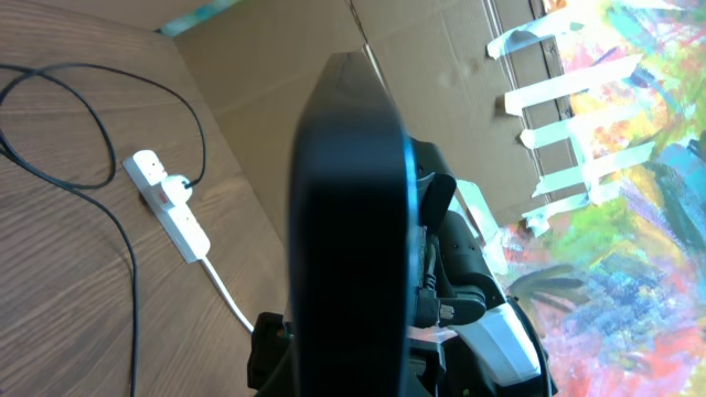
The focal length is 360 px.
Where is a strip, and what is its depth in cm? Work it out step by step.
Position in the image: (607, 72)
Endpoints: (505, 106), (637, 62)
Span in pixels = sqrt((637 - 505)^2 + (106 - 62)^2) = 139 px
True span: about 32.2 cm
Depth = focal length * true span / span in pixels = 360 * 32.2 / 139 = 83.4 cm
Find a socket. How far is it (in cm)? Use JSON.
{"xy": [146, 170], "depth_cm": 58.8}
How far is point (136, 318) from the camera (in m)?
0.489
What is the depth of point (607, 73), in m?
0.872
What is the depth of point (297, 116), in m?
0.947
